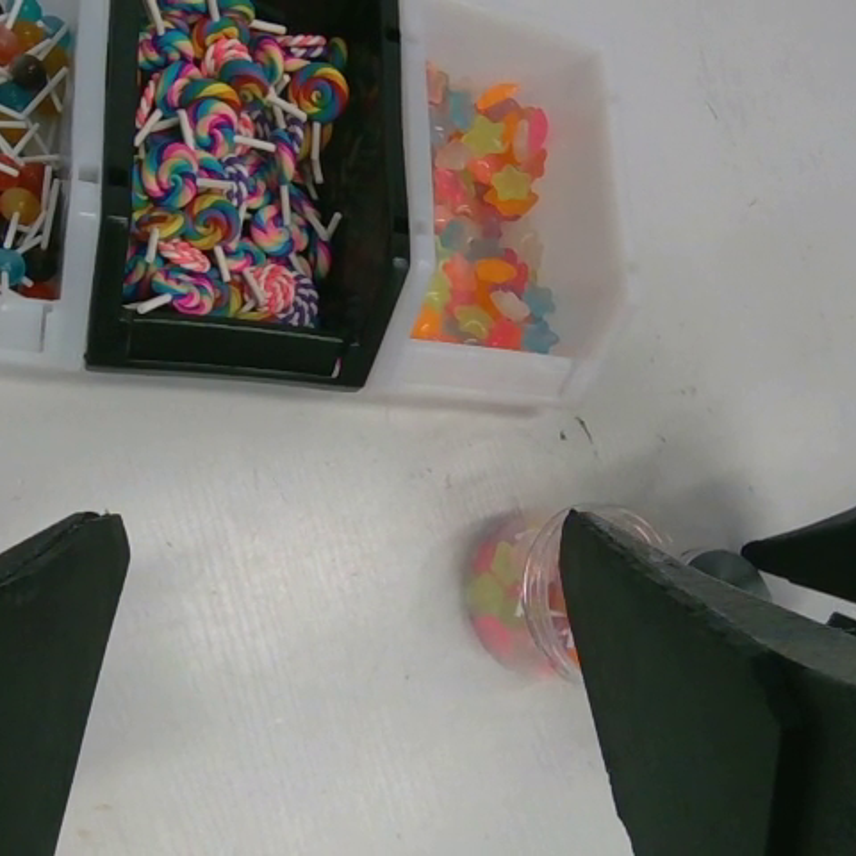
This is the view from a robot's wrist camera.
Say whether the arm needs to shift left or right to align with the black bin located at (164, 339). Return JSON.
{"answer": "left"}
